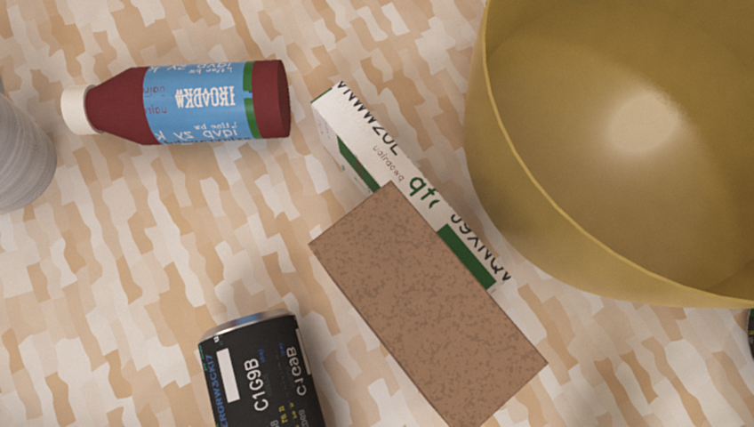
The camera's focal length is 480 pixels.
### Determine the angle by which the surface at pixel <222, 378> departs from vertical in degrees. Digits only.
63

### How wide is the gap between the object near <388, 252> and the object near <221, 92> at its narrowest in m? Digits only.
0.086

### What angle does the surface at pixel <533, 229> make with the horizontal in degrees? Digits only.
86

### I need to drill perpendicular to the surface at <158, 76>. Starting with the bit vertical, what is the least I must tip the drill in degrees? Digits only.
16

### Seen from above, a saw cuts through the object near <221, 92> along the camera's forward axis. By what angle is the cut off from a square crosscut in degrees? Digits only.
4

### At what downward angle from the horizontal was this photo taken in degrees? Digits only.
75

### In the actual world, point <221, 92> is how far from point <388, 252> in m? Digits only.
0.157

